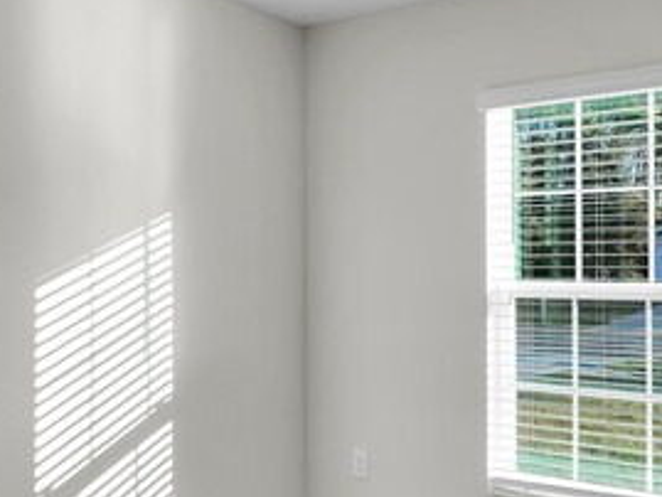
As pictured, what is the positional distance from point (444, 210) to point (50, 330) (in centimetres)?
147

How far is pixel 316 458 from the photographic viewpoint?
11.0 feet

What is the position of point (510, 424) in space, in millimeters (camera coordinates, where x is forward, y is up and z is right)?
(2821, -679, 699)

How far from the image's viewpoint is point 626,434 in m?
2.53

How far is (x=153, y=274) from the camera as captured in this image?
2.78m

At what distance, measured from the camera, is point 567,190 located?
8.80 ft

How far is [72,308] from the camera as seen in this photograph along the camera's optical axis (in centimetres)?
251

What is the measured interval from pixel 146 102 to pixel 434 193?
1.12 metres

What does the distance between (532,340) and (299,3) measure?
5.41 feet

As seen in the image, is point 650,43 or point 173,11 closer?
point 650,43

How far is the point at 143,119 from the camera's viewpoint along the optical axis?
9.09ft

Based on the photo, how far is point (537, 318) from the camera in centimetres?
277

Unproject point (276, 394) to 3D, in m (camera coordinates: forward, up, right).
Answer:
(3.26, -0.63, -0.22)

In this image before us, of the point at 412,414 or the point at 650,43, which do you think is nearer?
the point at 650,43

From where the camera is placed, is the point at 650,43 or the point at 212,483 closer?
the point at 650,43

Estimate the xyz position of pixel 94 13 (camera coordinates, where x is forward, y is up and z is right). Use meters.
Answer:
(2.61, 0.78, -0.77)

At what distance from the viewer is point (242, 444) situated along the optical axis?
10.2ft

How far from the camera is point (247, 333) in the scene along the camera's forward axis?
3.14m

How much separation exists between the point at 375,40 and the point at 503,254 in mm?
1066

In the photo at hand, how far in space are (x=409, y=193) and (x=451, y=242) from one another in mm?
280

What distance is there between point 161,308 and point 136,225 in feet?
1.03
